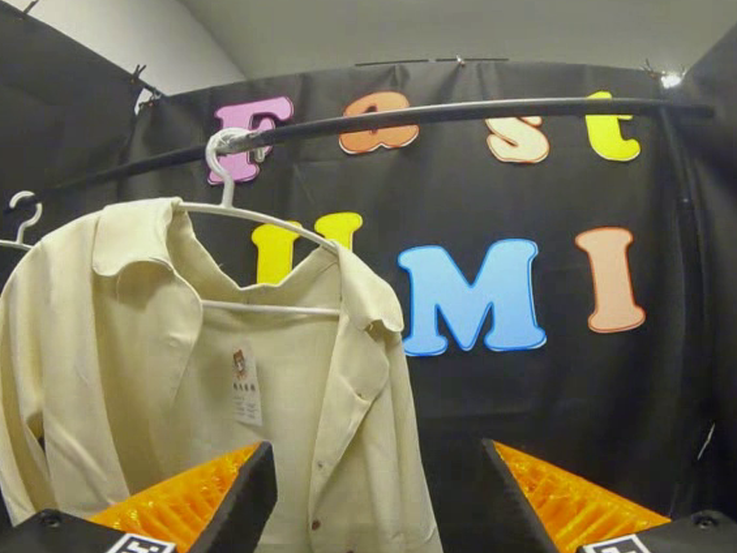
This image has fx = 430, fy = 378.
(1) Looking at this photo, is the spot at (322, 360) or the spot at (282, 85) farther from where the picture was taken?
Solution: the spot at (282, 85)
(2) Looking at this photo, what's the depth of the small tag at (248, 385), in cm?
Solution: 35.8 centimetres
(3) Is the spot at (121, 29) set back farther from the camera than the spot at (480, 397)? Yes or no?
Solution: yes
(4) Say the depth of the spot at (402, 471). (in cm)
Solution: 42.1 centimetres
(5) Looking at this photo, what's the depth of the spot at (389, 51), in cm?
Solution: 258.2 centimetres
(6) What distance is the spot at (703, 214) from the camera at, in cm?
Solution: 85.5 centimetres
